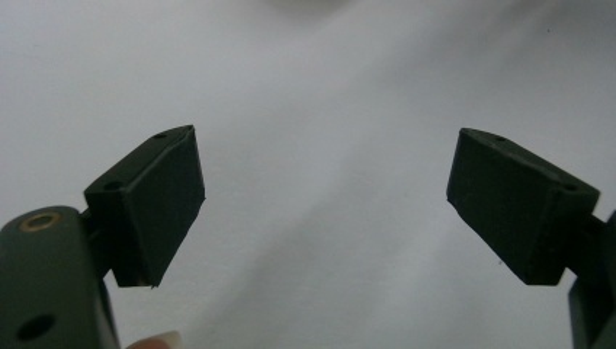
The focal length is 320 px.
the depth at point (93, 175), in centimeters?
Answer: Maybe 16.9 cm.
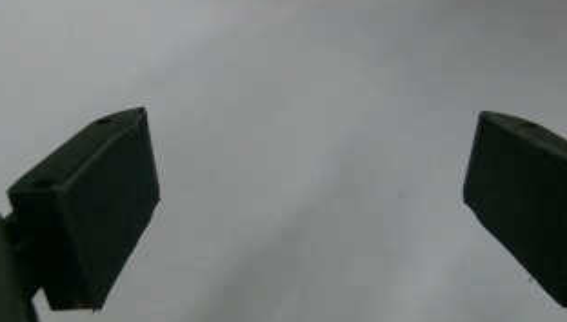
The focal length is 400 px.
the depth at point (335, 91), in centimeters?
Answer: Maybe 19.1 cm.
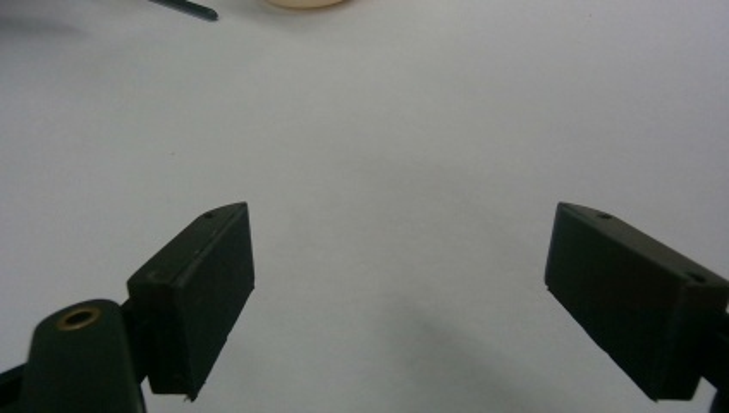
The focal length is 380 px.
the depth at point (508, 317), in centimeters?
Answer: Maybe 14.3 cm.
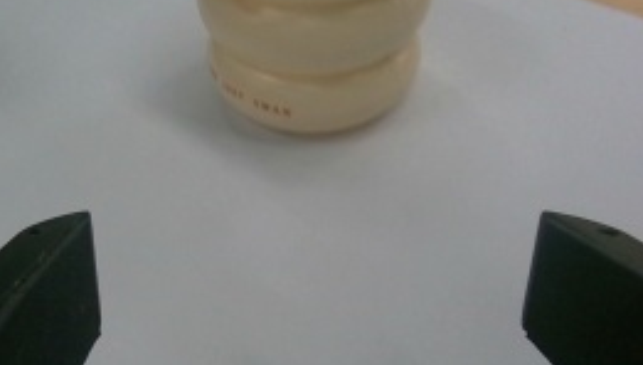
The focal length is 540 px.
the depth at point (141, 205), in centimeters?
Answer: Maybe 22.4 cm.
